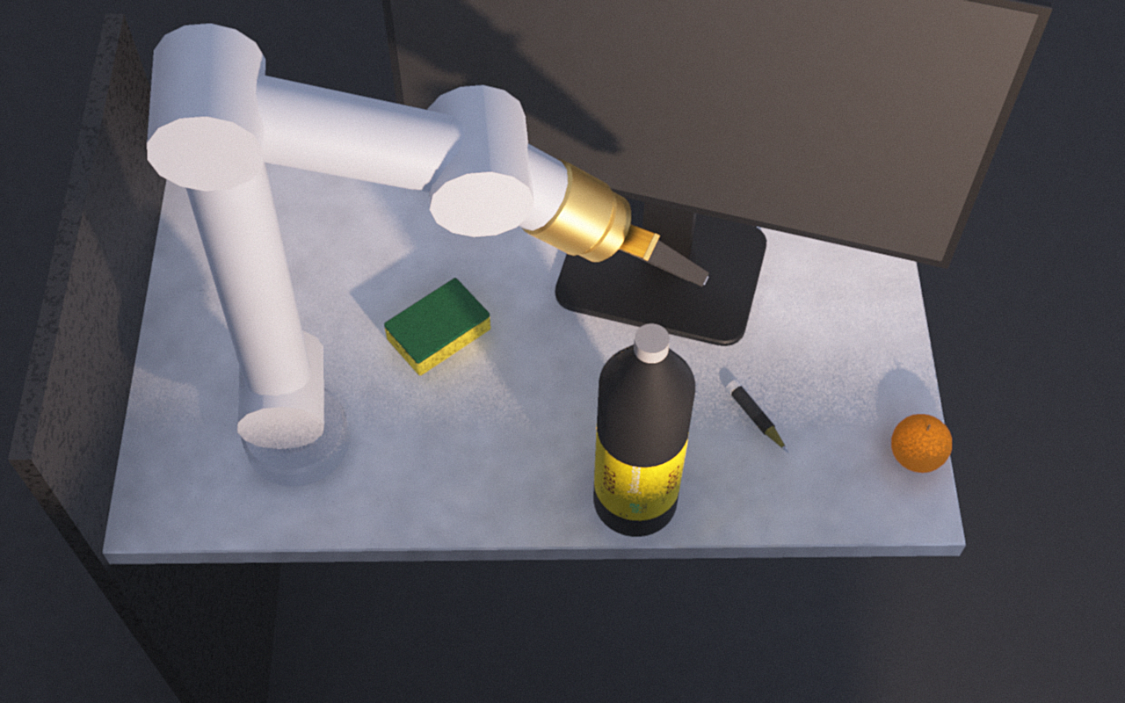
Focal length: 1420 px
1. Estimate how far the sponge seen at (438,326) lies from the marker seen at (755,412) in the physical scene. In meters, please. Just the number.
0.36
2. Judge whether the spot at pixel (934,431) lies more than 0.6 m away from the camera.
Yep
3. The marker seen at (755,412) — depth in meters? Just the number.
1.52
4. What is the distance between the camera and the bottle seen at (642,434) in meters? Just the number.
1.27
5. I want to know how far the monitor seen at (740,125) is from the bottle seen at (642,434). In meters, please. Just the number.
0.33
